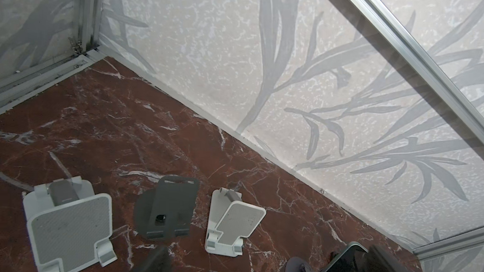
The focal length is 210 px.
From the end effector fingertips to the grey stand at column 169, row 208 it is 25.5 cm.
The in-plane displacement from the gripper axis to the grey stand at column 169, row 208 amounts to 13.8 cm to the left and 13.2 cm down.
